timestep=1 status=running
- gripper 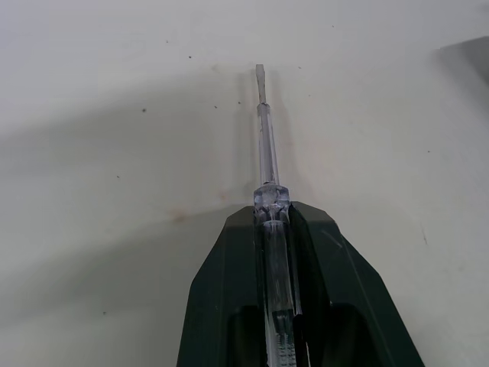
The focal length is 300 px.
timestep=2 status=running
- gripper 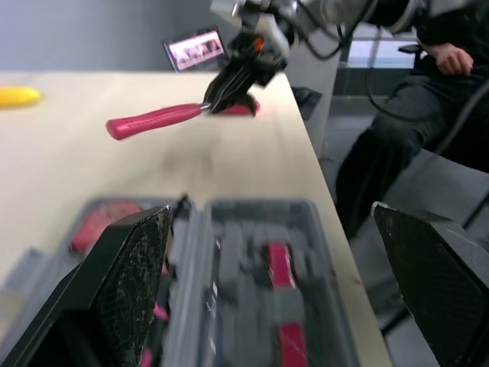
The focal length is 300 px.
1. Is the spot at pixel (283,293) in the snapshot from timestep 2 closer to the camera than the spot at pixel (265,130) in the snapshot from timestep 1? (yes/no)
no
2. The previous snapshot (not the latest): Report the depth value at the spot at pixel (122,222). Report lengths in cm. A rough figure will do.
11
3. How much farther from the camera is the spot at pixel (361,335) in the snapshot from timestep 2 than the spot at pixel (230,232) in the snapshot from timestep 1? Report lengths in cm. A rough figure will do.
15
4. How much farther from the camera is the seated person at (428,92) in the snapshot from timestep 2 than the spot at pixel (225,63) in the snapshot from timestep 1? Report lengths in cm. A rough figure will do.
84
